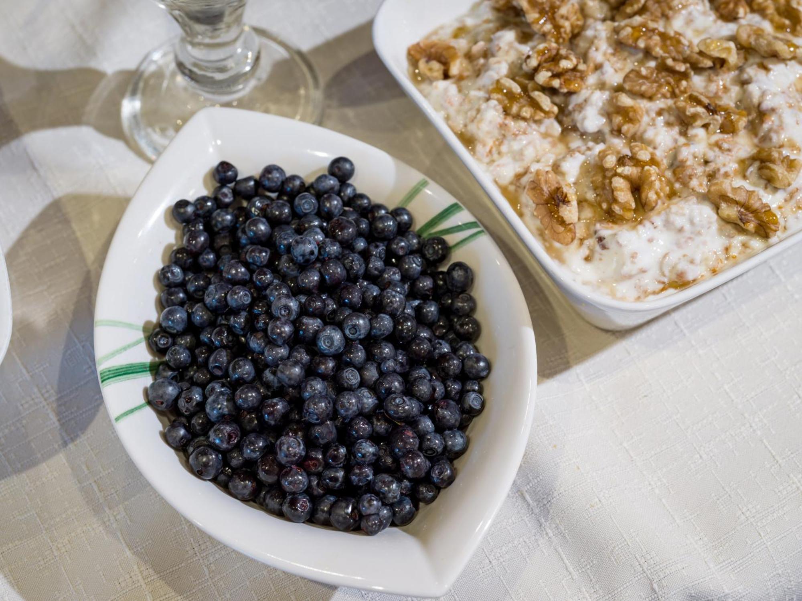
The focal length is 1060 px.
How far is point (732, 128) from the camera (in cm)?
32.7
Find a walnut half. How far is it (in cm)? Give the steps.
Position in the image: (554, 206)
Edges: (537, 170), (570, 243)
Span in pixels = √((570 - 537)² + (243 - 170)²) = 80 px
Actual span ≈ 2.4 cm
Depth = focal length · actual span / span in pixels = 1060 · 2.4 / 80 = 31.8 cm
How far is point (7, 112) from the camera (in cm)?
37.8
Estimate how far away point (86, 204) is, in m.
0.363
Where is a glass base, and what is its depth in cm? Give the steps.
Position in the image: (183, 99)
Edges: (122, 109), (316, 77)
Span in pixels = √((316 - 122)² + (109 - 77)²) = 197 px
Actual span ≈ 7.1 cm
Depth = focal length · actual span / span in pixels = 1060 · 7.1 / 197 = 38.2 cm
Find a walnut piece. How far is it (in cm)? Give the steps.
Position in the image: (660, 42)
Edges: (618, 26), (712, 63)
Span in pixels = √((712 - 618)² + (63 - 26)²) = 101 px
Actual span ≈ 3.2 cm
Depth = focal length · actual span / span in pixels = 1060 · 3.2 / 101 = 33.6 cm
